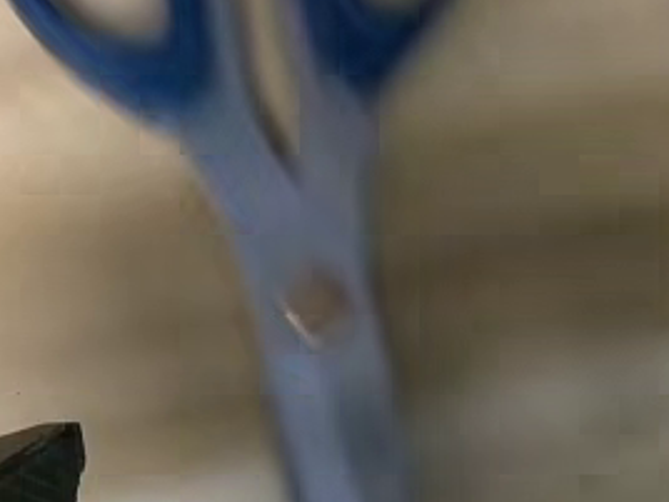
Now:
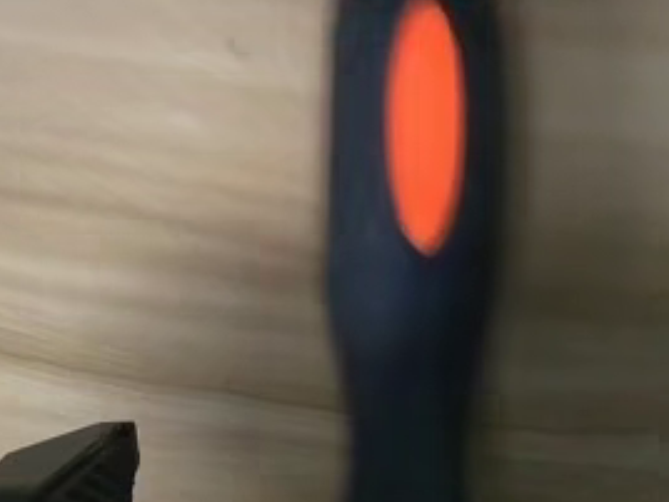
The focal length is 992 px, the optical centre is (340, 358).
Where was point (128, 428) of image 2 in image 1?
on the gripper
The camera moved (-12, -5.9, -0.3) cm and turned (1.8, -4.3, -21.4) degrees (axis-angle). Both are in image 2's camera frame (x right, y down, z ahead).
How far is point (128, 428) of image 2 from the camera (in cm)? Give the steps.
Match in image 1: it moves with the camera, so can't triangulate
Depth by eye ≈ 10.8 cm
